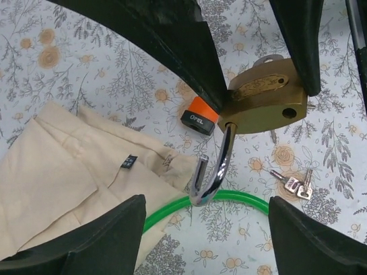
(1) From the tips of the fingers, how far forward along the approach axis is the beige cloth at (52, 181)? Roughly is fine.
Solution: Around 14 cm
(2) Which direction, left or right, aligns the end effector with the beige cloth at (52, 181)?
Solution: Left
